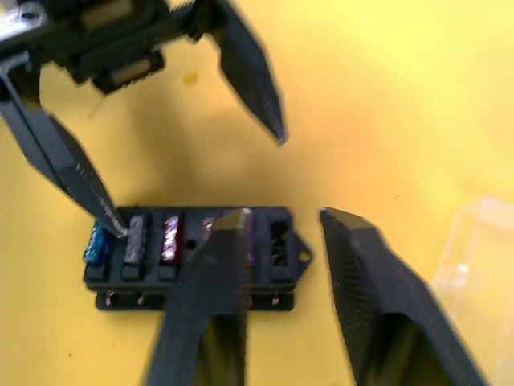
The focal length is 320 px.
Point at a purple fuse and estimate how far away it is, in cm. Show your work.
Location: (170, 249)
Edge pixels: (170, 217), (170, 264)
Span in pixels = 264 − 217 = 47 px
Actual span ≈ 2.2 cm
Distance from the camera = focal length × actual span ÷ span in pixels = 320 × 2.2 ÷ 47 = 15.0 cm
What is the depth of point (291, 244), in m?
0.146
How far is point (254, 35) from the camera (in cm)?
13.8
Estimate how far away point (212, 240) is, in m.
0.077
